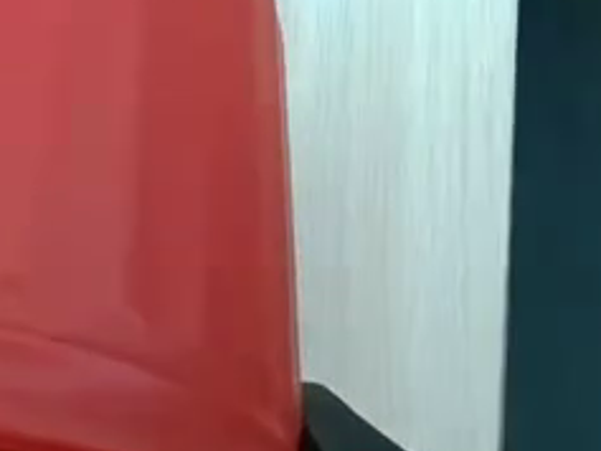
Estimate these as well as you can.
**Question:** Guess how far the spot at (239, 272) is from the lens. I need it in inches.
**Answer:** Approx. 3.6 in

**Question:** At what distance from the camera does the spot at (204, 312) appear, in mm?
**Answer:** Approx. 84 mm

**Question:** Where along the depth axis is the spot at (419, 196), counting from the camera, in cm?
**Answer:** Approx. 16.4 cm

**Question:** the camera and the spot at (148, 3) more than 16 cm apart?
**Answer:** No

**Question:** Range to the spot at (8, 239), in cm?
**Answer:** Approx. 7.2 cm

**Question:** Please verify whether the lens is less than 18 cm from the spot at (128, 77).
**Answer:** Yes

